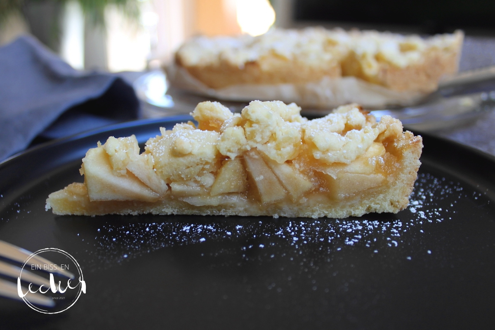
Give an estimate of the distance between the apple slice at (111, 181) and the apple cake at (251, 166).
1.8 inches.
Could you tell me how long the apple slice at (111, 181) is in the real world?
1.0 inches.
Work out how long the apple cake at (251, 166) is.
5.0 inches.
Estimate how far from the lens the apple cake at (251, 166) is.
7.6 inches.
